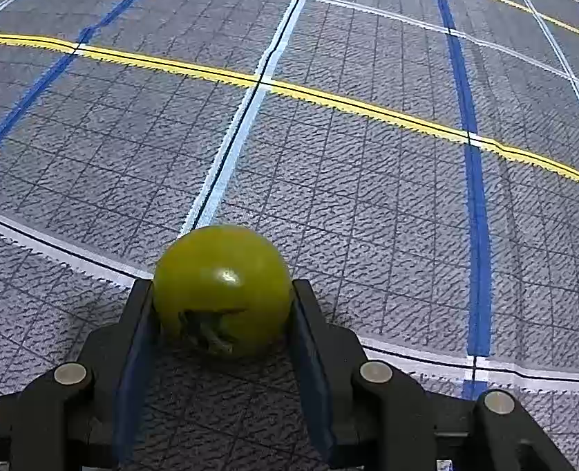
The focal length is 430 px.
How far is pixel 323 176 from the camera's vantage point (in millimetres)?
162

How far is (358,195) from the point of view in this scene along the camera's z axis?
15.9 centimetres

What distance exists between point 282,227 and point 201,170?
3.9 centimetres

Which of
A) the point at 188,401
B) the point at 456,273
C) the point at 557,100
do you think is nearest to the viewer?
the point at 188,401

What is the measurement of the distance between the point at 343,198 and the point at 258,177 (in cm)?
3.3

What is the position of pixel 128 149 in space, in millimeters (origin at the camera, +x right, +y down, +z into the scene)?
(-64, -34, 158)

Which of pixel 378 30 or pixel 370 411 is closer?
pixel 370 411

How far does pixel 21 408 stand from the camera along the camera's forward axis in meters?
0.061

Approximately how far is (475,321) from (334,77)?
13.0cm

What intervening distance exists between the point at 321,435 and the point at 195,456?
4.7 centimetres

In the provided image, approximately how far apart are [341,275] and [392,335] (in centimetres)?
2.6

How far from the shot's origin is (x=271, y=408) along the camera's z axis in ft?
0.374

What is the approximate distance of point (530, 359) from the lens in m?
0.130

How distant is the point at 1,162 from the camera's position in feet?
0.477

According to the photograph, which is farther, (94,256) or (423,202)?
(423,202)

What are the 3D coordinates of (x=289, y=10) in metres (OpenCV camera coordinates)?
(0.004, -0.135, 0.232)

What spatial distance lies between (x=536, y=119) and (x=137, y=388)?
23.2 cm

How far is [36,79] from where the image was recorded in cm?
17.5

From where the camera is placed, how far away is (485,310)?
138 millimetres

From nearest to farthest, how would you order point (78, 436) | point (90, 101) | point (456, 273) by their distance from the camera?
point (78, 436), point (456, 273), point (90, 101)

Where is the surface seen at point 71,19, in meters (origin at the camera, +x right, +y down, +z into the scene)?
(-0.130, -0.131, 0.209)

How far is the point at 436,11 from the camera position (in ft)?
0.853
